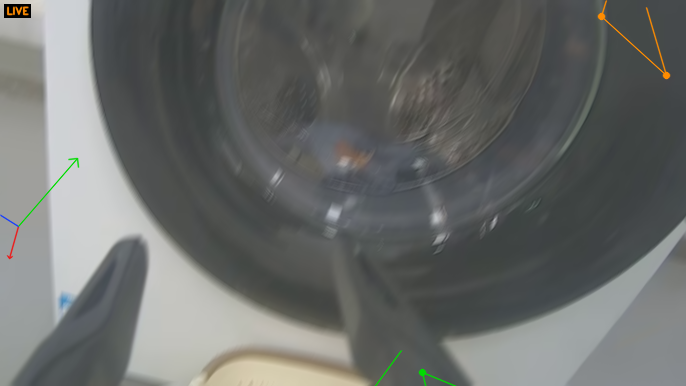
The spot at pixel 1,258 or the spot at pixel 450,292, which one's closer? the spot at pixel 450,292
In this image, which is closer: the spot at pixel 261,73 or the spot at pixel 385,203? the spot at pixel 261,73
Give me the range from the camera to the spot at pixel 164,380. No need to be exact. 0.55 m
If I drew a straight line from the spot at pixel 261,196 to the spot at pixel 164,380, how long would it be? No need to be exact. 0.31 m
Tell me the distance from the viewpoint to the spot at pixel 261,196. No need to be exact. 0.42 m
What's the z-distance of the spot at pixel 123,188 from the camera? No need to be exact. 0.42 m
